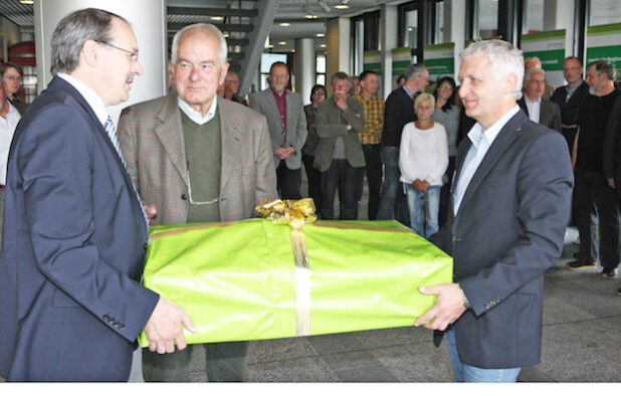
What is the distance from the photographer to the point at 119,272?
1.44m

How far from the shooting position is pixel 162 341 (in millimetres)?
1488

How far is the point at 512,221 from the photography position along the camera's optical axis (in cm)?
172

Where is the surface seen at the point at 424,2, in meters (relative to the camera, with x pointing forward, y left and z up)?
(13.40, -2.39, 4.09)

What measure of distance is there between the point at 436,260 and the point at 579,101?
577 centimetres

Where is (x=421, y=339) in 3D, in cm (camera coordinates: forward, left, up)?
(387, -67, -85)

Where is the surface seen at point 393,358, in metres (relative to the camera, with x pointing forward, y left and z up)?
(3.57, -0.46, -0.90)

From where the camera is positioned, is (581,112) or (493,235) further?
(581,112)

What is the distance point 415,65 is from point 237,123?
16.4 feet

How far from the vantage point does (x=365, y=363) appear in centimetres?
350

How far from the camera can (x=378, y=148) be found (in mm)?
7617

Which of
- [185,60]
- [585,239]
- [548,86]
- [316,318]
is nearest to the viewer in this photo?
[316,318]

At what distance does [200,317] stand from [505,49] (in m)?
1.10

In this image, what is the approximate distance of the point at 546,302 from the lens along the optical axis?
472cm

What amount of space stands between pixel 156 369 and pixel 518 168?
143cm

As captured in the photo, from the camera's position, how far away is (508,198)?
1707 mm

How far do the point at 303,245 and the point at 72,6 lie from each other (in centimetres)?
202

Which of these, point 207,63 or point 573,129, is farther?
point 573,129

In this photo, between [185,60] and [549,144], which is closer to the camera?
[549,144]

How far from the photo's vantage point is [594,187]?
5664 millimetres

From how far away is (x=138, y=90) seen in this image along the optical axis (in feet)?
10.3

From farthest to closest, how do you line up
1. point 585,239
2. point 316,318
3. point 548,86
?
point 548,86
point 585,239
point 316,318

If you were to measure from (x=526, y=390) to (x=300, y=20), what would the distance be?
1833cm
